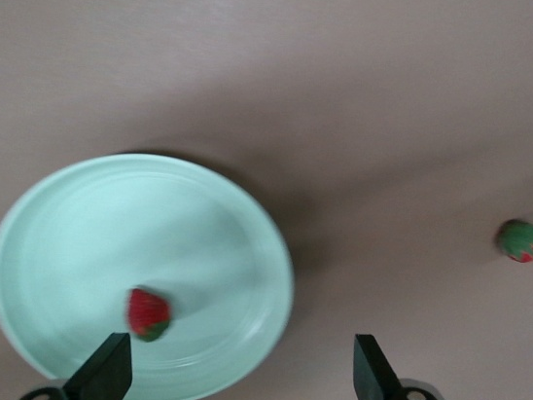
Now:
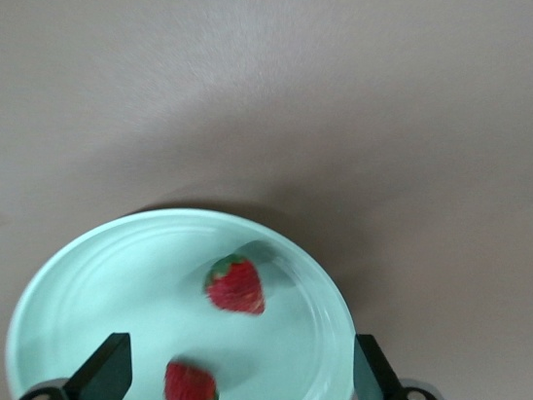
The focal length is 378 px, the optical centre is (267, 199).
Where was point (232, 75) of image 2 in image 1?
[208, 44]
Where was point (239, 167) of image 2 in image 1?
[207, 126]
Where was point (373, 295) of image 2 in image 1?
[312, 247]
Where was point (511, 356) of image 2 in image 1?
[419, 307]
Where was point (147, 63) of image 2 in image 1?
[133, 24]
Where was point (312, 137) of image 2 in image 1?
[272, 106]
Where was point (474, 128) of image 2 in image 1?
[408, 114]
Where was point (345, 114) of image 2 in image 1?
[302, 89]
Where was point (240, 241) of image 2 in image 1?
[203, 190]
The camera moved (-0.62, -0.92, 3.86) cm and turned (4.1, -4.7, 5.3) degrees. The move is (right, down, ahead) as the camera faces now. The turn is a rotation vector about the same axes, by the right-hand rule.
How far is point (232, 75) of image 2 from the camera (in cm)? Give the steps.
Match in image 1: (208, 44)
Lens distortion: small
Without the rotation = (208, 44) rotated by (-4.1, 4.7, -5.3) degrees = (228, 81)
Parallax in y = 81 - 75 = 6 px, too small to triangulate
Depth by eye ~ 20.2 cm
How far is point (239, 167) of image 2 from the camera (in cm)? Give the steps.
Match in image 1: (207, 126)
Lens distortion: small
Without the rotation = (207, 126) rotated by (-4.1, 4.7, -5.3) degrees = (234, 159)
Parallax in y = 159 - 167 = -8 px, too small to triangulate
Depth by eye ~ 21.4 cm
